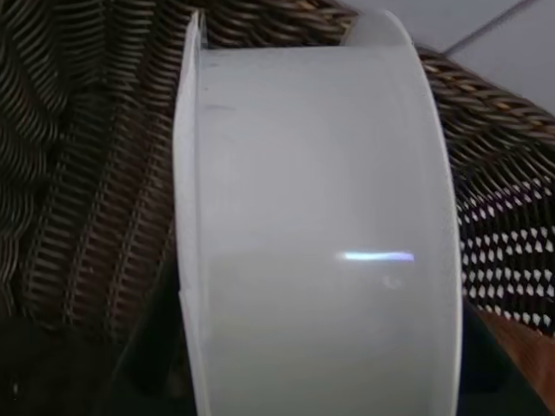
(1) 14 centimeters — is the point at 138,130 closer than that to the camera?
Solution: No
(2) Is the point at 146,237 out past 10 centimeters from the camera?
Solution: Yes
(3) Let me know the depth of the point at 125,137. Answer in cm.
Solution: Maybe 28.7 centimeters.
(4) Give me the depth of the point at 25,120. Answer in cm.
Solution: The camera is 23.9 centimeters from the point at 25,120.
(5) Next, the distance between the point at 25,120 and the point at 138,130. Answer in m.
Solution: Estimated: 0.063 meters.
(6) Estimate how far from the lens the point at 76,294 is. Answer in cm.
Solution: I'd say 26.4 centimeters.
